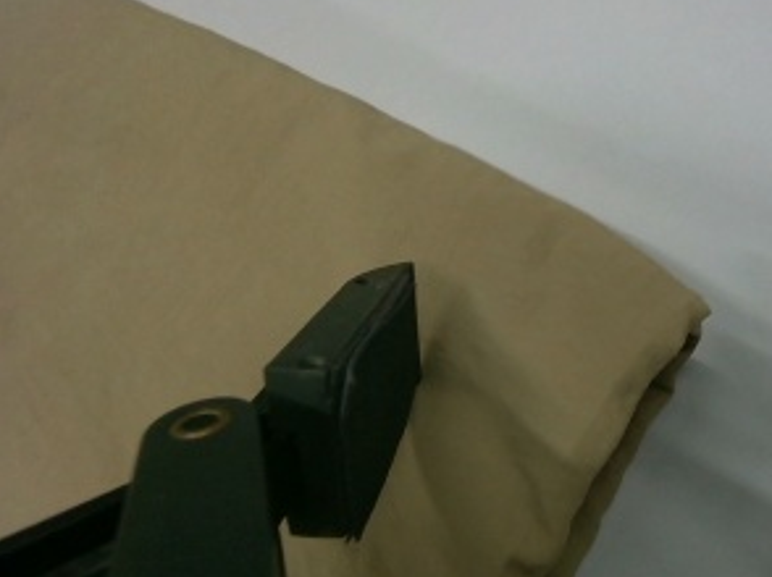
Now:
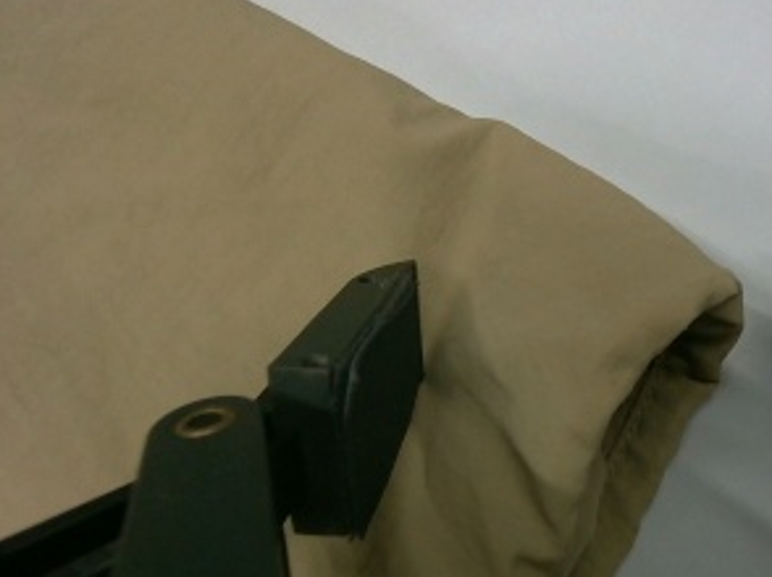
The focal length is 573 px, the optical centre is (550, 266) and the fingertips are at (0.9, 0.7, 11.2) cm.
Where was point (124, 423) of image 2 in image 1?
[123, 437]
